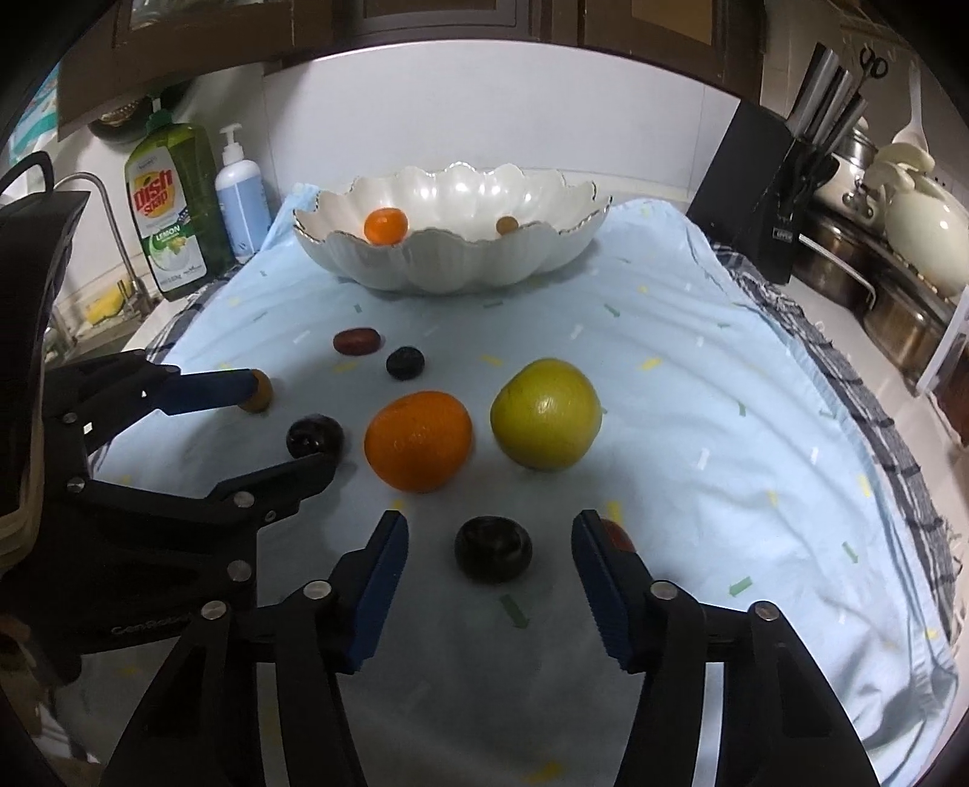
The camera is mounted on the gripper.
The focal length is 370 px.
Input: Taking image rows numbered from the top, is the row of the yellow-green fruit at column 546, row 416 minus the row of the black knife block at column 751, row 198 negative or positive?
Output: positive
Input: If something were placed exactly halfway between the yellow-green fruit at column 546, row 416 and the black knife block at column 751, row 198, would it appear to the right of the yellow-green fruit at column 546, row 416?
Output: yes
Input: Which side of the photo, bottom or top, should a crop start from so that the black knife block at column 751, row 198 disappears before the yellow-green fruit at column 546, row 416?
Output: top
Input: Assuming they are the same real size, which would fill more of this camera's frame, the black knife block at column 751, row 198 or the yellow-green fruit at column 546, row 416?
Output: the yellow-green fruit
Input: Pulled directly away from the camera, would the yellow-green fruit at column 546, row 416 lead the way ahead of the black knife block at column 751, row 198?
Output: no
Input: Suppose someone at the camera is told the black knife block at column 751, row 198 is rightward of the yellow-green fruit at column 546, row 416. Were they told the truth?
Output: yes
